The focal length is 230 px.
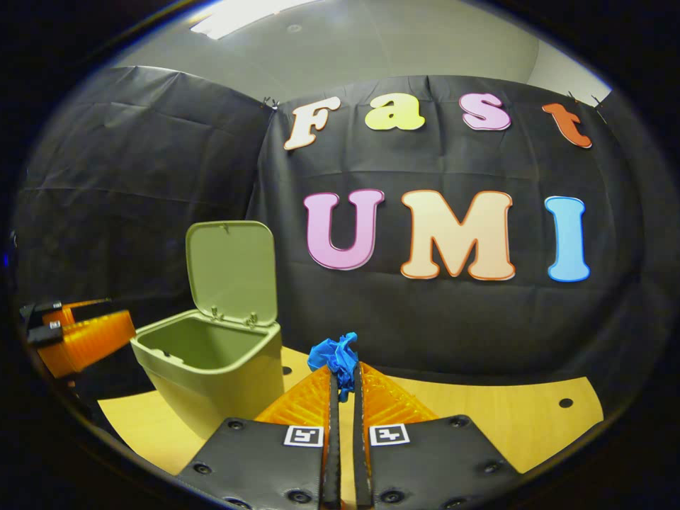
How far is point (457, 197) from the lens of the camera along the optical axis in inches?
25.52

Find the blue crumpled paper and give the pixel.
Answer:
(335, 358)

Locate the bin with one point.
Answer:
[206,368]

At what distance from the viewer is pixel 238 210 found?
1.00 m

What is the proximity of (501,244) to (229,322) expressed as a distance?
28.80 inches

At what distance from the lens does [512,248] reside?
558 mm

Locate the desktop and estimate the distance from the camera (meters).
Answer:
[496, 418], 0.313 meters

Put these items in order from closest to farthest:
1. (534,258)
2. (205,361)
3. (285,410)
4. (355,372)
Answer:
(285,410) → (355,372) → (205,361) → (534,258)

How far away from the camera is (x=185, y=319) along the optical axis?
341 millimetres

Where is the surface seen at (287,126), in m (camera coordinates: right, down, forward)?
(-0.265, -0.754, 1.006)

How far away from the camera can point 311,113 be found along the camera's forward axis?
37.25 inches

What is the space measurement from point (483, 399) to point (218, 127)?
1559 mm

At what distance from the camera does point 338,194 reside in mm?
828

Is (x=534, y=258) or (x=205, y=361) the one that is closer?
(x=205, y=361)

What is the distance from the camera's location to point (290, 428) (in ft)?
0.19

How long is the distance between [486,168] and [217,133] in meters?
1.13

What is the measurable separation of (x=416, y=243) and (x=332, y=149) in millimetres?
544

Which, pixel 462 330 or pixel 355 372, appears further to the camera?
pixel 462 330

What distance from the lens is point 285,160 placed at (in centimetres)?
97.2

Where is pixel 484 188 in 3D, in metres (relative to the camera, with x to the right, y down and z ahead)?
(0.451, -0.253, 0.610)
